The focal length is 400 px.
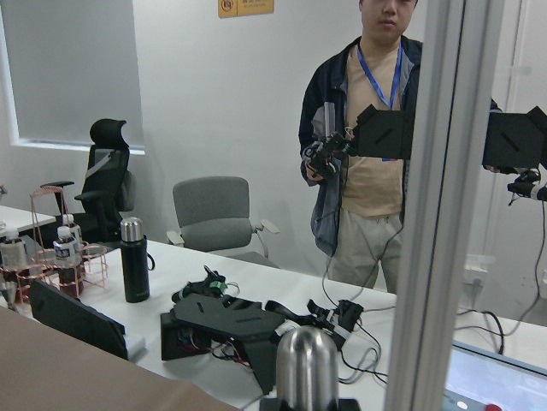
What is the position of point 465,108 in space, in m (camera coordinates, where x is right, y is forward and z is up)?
(0.174, 0.359, 0.087)

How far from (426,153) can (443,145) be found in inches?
0.67

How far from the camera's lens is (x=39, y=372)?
0.70 m

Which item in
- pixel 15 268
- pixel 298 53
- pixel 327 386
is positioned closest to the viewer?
pixel 327 386

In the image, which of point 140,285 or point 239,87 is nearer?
point 140,285

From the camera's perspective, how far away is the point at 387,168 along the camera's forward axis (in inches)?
51.66

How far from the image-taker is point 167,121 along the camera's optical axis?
2.85m

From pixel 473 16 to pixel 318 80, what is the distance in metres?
1.04

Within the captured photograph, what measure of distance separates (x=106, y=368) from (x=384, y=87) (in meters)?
1.08

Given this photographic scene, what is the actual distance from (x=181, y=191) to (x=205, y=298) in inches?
51.16

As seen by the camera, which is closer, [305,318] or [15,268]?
[305,318]

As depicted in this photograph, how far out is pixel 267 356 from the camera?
0.77 metres

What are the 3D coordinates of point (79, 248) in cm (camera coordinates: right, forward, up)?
(-57.2, 115.5, -13.0)

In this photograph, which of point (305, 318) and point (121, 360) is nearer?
point (121, 360)

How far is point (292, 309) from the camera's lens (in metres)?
1.10

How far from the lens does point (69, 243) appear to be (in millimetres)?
1114

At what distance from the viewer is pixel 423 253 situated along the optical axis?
0.40m

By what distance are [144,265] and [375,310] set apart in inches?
26.34

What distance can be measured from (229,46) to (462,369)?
223.3 centimetres

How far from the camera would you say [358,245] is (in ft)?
4.69

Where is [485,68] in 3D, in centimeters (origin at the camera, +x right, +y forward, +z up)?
(18.5, 34.7, 12.0)

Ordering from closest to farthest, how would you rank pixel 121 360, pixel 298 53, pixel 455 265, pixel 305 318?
pixel 455 265 < pixel 121 360 < pixel 305 318 < pixel 298 53

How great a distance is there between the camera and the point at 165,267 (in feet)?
4.50
